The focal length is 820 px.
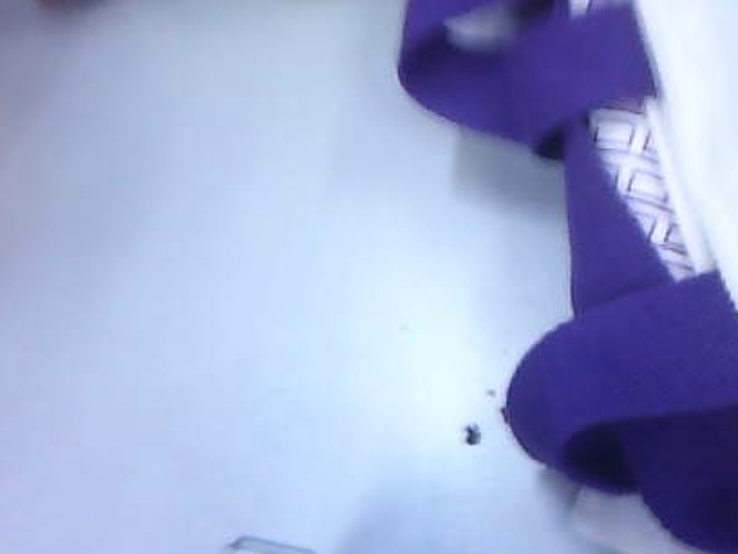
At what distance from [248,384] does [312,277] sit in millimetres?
42

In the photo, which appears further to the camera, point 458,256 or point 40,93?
point 40,93

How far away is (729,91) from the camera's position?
202 millimetres

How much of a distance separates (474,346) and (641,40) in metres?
0.099

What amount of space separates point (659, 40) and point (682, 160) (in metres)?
0.033

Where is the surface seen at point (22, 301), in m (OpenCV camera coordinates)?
(-0.130, 0.009, 0.313)

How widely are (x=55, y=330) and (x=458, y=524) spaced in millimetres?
164

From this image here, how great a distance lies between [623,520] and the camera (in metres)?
0.214

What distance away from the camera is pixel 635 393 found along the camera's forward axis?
17.8 centimetres

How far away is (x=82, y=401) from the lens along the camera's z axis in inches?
11.13

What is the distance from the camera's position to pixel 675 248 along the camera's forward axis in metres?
0.195

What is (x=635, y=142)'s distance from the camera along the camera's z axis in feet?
0.674

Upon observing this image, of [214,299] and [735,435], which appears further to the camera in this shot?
[214,299]

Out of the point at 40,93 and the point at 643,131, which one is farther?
the point at 40,93

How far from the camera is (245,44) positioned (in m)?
0.351

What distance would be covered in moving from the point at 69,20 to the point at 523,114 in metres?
0.261

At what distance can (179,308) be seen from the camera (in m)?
0.291

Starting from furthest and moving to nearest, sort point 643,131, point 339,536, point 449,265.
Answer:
point 449,265, point 339,536, point 643,131

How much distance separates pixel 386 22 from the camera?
0.334 metres

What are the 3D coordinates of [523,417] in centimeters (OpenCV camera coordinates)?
(3.8, 3.4, 20.1)

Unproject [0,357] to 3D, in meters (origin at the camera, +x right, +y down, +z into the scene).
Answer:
(-0.133, 0.029, 0.302)

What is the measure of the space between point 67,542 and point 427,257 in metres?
0.143

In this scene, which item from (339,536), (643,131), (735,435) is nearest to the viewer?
(735,435)
